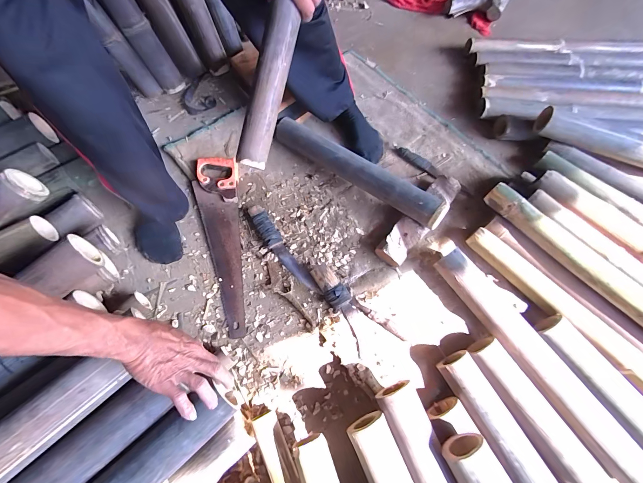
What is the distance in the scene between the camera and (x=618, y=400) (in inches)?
20.87

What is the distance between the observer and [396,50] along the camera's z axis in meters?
1.09

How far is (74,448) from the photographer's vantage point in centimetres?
42.8

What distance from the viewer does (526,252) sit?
67.0 cm

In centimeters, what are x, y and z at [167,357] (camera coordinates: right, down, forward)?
(-22.7, 17.1, 41.8)

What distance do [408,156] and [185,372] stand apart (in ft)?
2.60

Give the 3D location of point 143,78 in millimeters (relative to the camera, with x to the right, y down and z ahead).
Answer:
(-532, -486, 847)

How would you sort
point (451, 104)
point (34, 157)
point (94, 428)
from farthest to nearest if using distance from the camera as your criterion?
point (451, 104)
point (34, 157)
point (94, 428)

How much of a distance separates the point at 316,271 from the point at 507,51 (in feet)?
3.69

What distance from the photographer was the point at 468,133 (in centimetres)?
92.1

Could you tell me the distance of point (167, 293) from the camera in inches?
27.52

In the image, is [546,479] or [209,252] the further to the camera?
[209,252]

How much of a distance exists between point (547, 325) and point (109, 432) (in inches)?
33.05

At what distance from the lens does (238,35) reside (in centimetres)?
93.9

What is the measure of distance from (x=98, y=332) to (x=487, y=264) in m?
0.77

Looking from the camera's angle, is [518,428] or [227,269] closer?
[518,428]

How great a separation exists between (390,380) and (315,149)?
603mm

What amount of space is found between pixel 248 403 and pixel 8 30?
68.5 cm

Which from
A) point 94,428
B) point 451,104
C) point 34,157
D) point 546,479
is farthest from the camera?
point 451,104

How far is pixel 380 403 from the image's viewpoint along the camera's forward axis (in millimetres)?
533

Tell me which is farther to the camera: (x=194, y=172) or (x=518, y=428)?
(x=194, y=172)

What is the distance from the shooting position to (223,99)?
3.032 feet

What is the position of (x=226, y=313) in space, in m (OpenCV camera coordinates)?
(-0.230, 0.174, 0.687)
